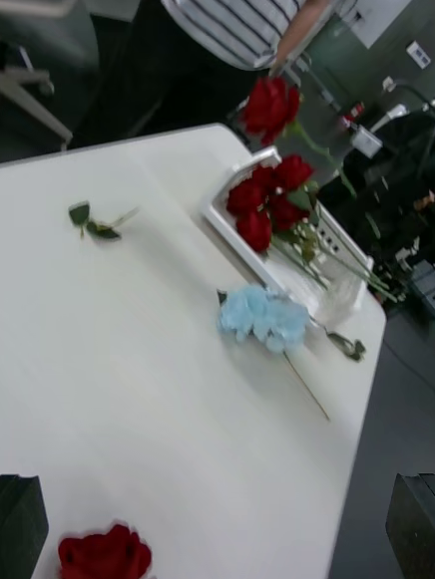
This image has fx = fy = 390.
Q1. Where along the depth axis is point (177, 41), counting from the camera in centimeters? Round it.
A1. approx. 113 centimeters

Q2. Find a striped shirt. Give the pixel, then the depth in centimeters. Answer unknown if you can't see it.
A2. (251, 11), 108 centimeters

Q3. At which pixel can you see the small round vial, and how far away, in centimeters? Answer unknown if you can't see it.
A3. unknown

